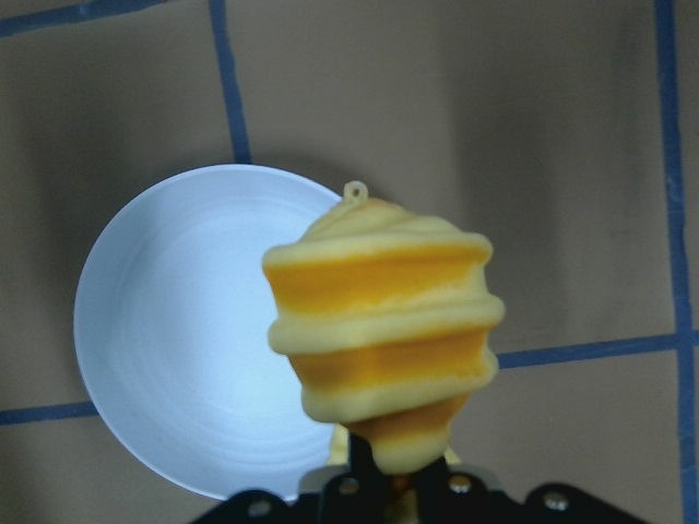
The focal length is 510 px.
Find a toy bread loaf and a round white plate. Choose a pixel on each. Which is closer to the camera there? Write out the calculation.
Toy bread loaf: at (387, 310), depth: about 11.7 cm
Round white plate: at (186, 379), depth: about 32.2 cm
Compare the depths: 11.7 < 32.2
Closer: toy bread loaf
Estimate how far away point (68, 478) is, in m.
0.343
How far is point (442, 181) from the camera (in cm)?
29.6
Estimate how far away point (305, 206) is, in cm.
29.0
